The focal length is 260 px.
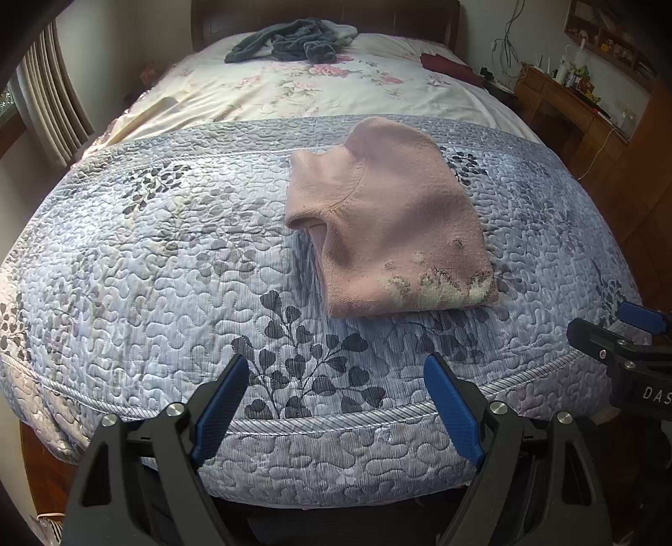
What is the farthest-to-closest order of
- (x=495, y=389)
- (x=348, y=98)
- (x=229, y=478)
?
(x=348, y=98), (x=495, y=389), (x=229, y=478)

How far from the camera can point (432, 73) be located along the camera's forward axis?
82.5cm

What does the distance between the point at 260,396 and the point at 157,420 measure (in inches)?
7.53

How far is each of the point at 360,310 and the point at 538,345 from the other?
0.862 feet

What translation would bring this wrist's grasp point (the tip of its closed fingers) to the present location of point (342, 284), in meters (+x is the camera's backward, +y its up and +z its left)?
(-0.133, 0.037, -0.007)

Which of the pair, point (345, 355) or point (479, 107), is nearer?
point (345, 355)

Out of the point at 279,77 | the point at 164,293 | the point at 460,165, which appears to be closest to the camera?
the point at 164,293

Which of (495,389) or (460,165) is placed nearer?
(495,389)

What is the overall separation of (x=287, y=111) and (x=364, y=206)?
1.602 ft

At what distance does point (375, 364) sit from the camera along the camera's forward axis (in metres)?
0.27

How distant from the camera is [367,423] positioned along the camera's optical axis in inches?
9.35

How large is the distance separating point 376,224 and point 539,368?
296mm

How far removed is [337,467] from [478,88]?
1493 mm

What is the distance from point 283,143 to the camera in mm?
496

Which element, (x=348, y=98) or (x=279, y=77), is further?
(x=279, y=77)

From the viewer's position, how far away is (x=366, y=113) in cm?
57.3

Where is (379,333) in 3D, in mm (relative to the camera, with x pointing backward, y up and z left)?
(-282, -53, -49)

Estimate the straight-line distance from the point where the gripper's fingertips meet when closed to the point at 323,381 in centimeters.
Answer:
14.1

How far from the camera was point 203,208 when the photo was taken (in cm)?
36.6

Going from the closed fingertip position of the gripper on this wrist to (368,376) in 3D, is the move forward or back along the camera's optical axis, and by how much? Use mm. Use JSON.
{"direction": "forward", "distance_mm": 127}

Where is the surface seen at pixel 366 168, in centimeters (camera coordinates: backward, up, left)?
(-33.9, 16.7, -4.4)

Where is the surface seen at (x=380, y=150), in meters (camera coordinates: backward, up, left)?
(-0.327, 0.192, -0.063)

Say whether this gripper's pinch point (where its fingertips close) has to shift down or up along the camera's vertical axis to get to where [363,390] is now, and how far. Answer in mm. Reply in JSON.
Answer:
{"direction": "down", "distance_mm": 74}

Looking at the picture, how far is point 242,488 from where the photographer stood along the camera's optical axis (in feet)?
0.66

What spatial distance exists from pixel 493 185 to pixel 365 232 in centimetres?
33.1

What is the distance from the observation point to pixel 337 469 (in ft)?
0.71

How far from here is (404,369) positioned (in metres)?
0.26
